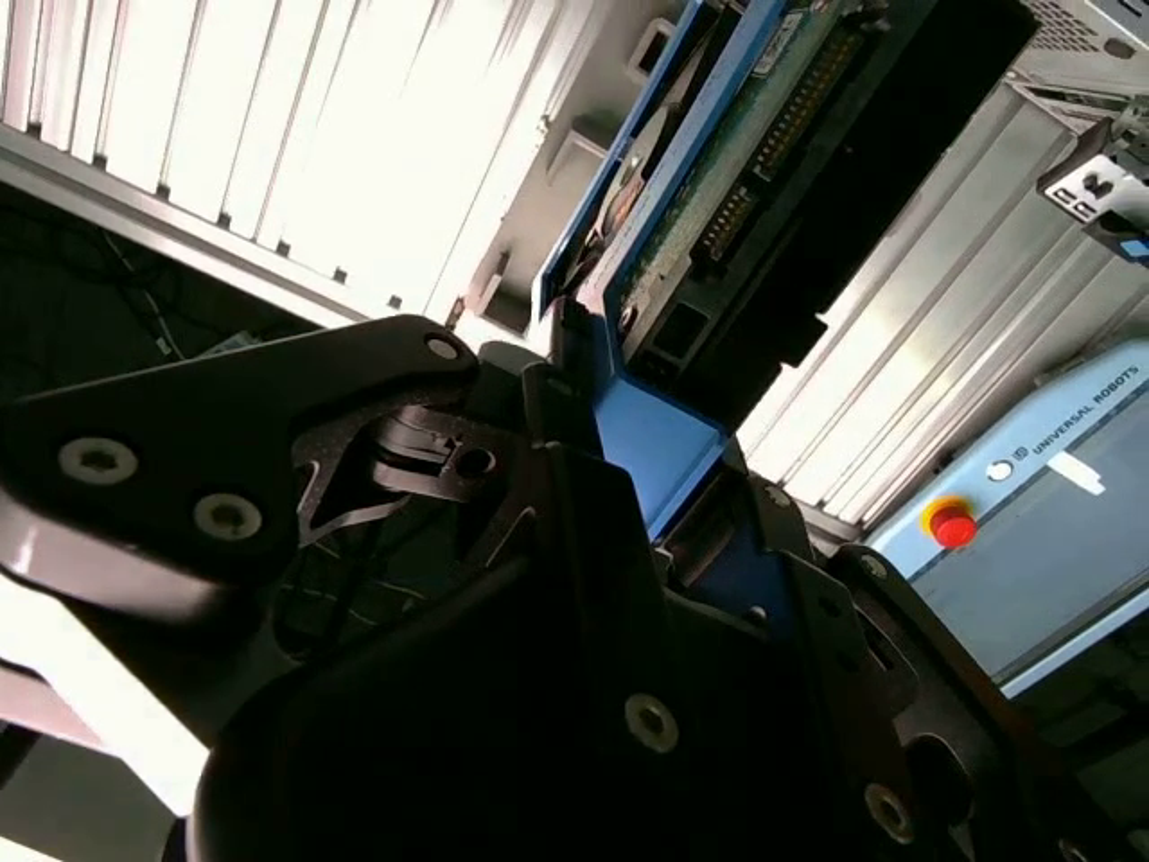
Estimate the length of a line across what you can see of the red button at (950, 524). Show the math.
Actual span: about 3.1 cm
Endpoints: (937, 511), (968, 543)
Span in pixels = sqrt((968 - 937)^2 + (543 - 511)^2) = 45 px
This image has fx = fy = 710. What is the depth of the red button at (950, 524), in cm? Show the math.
Distance = focal length * actual span / span in pixels = 710 * 3.1 / 45 = 48.9 cm
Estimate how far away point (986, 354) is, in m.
0.495
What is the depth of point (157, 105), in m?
0.423
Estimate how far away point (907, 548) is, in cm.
53.7
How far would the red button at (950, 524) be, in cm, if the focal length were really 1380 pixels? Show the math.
Distance = focal length * actual span / span in pixels = 1380 * 3.1 / 45 = 95.1 cm
